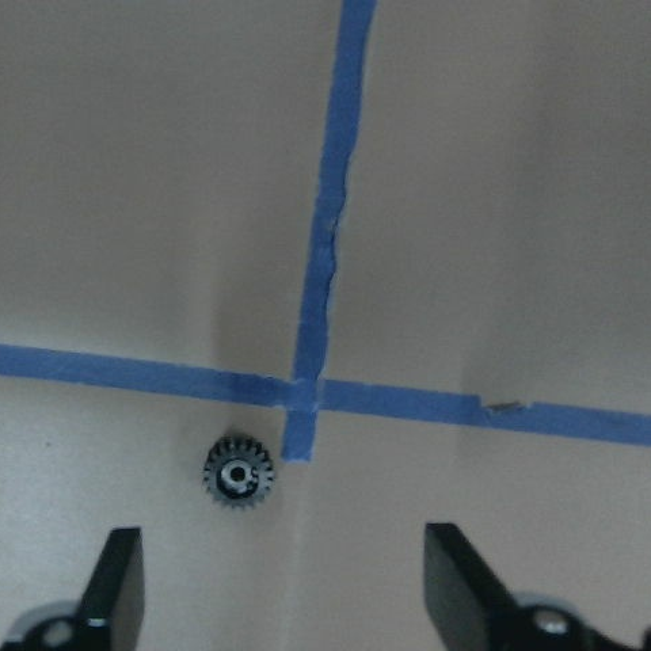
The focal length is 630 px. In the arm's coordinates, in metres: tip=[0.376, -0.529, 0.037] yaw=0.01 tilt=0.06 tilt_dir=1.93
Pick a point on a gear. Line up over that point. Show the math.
Gear: pixel (239, 468)
Spot straight below the gripper: (274, 496)
Error right in the image ~ -0.011 m
Error up in the image ~ 0.010 m
Image right, in the arm's axes = (cos(yaw), sin(yaw)) = (cos(0.01), sin(0.01)) = (1.000, 0.010)
Image up, in the arm's axes = (-sin(yaw), cos(yaw)) = (-0.010, 1.000)
Move = error right * image right + error up * image up = -0.011 * (1.000, 0.010) + 0.010 * (-0.010, 1.000) = (-0.011, 0.010) m
Goal = tip + move = (0.376, -0.529) + (-0.011, 0.010) = (0.365, -0.519) m
Length of the move = sqrt((-0.011)**2 + 0.010**2) = 0.015 m
Lined up to begin with (within 0.02 m)? 0.015 < 0.02, so yes
